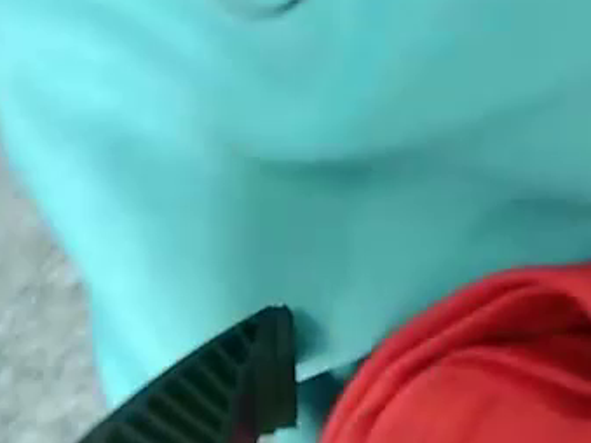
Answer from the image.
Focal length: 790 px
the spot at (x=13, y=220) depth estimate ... 5.6 inches
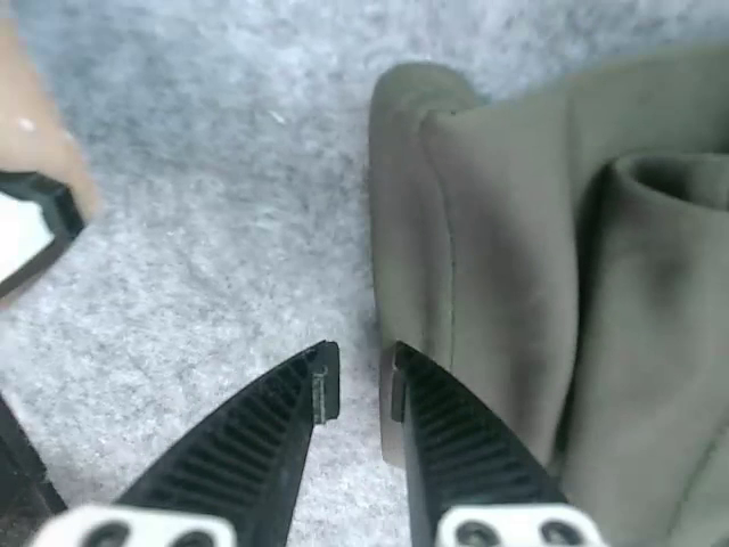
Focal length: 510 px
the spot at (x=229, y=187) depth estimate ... 4.5 inches
